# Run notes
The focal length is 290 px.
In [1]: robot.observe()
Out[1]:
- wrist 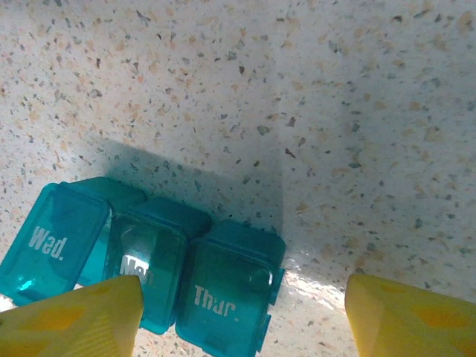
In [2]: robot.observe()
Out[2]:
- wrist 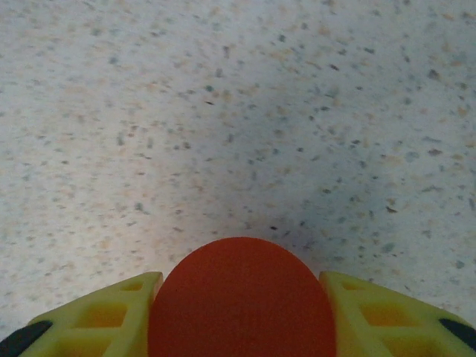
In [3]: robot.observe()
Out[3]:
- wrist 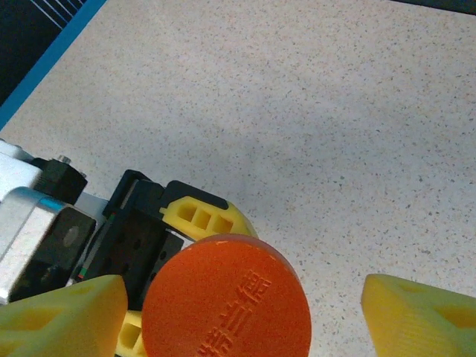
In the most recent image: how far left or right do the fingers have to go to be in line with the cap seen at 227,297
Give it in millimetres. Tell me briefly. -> About 5 millimeters to the left.
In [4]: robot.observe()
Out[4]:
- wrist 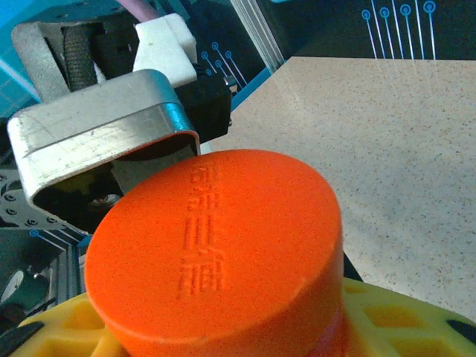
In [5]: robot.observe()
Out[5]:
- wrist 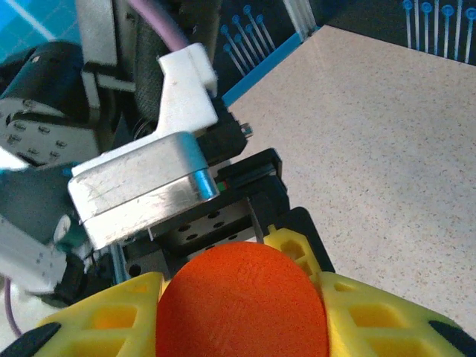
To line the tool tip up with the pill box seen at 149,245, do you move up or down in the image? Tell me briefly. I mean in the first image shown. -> Up, as the camera sees it.
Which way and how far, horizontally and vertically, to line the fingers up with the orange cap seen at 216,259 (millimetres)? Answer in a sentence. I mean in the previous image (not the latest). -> Move 5 millimeters to the left and 36 millimeters up.
